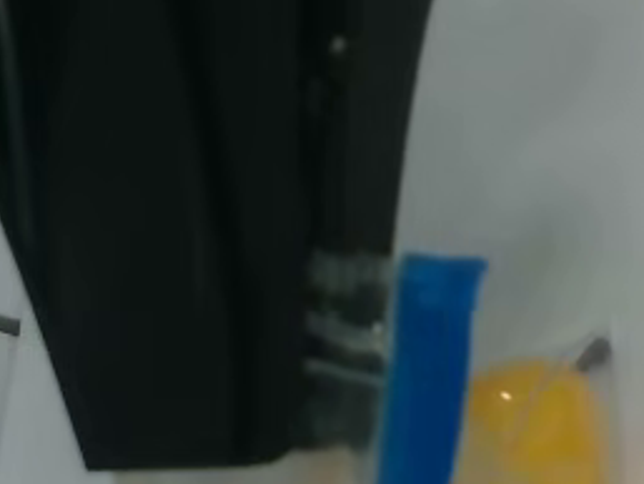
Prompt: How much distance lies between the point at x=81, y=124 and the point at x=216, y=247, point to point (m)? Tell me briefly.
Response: Estimated: 0.019 metres.

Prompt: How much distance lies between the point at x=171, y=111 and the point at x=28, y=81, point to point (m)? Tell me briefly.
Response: Estimated: 0.018 metres.

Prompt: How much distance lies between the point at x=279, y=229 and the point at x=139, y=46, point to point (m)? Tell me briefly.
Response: Estimated: 0.022 metres.

